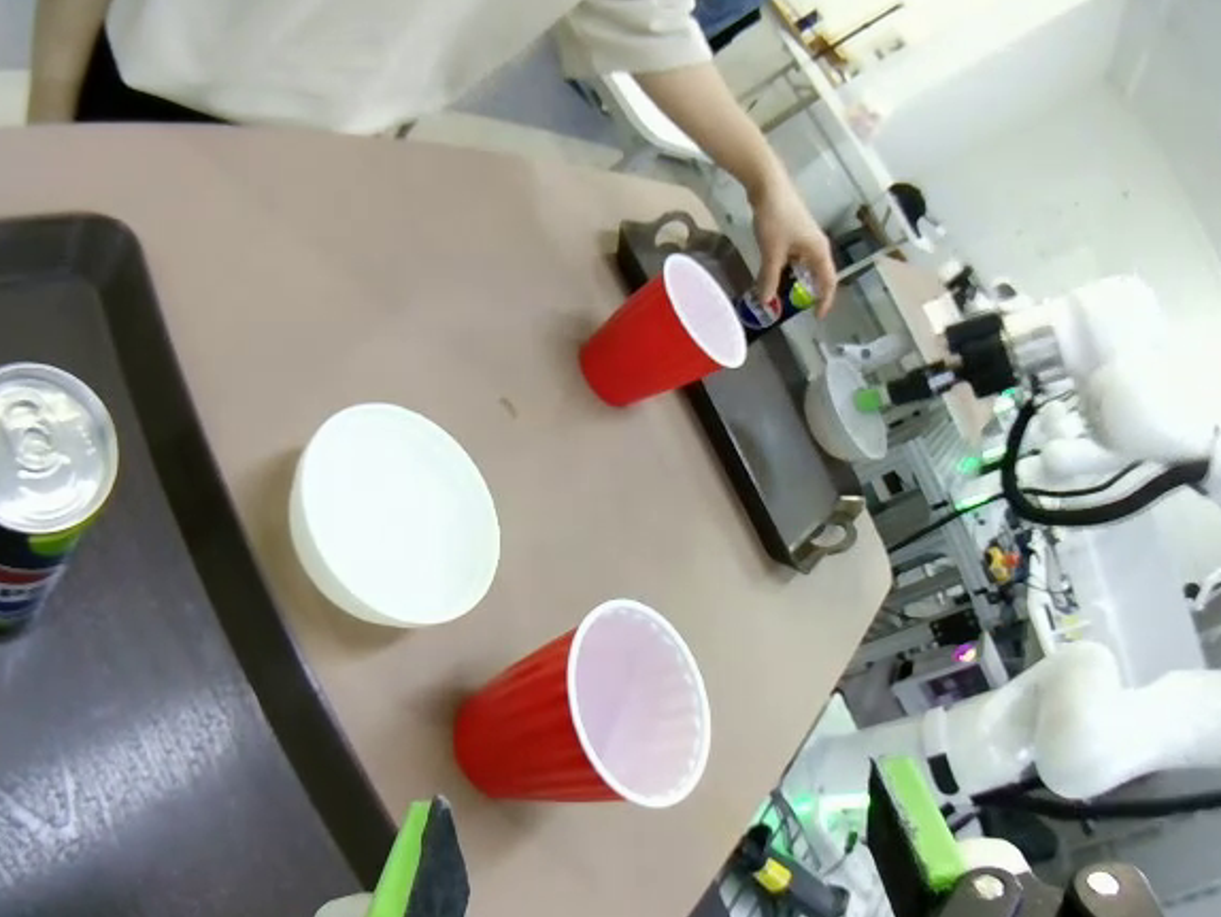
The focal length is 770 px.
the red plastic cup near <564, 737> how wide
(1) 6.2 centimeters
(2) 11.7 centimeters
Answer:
2
